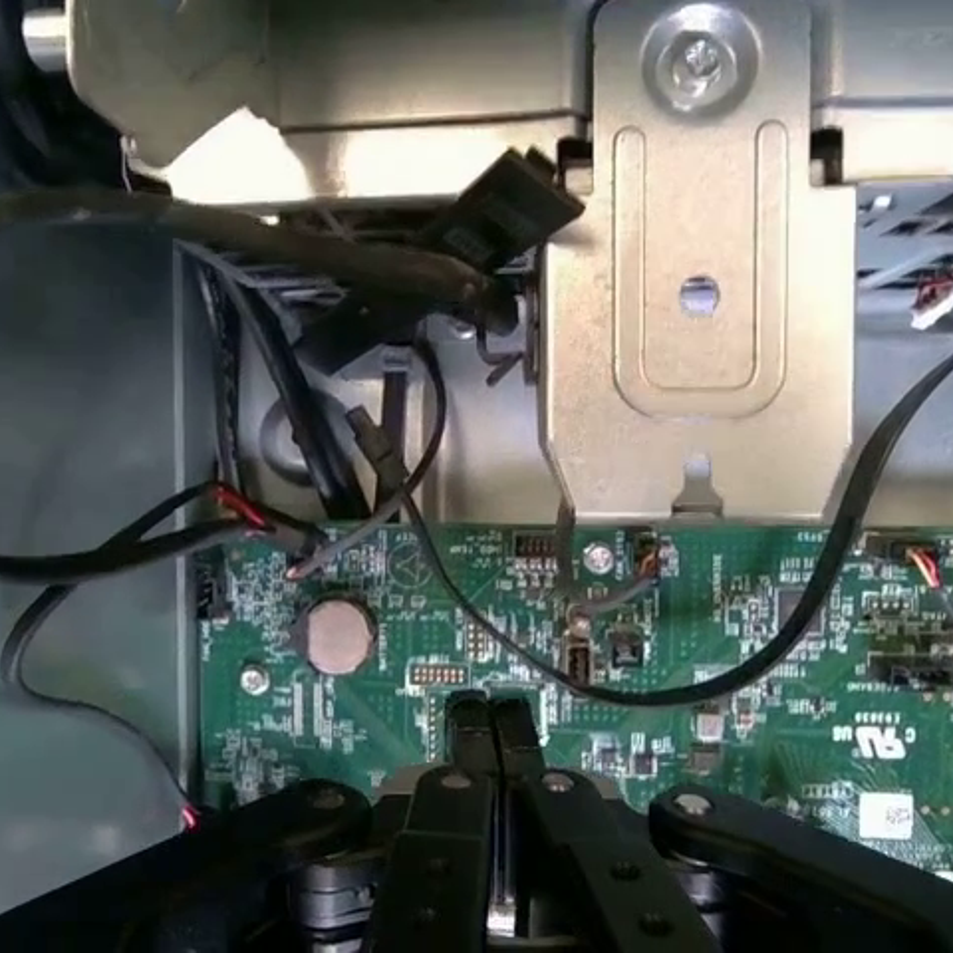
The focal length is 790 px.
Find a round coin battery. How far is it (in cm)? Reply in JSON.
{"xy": [338, 636], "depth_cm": 21.0}
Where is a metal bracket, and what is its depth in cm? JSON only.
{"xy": [697, 296], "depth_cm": 12.3}
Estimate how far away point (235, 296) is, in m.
0.212
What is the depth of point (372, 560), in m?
0.214
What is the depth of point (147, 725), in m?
0.194
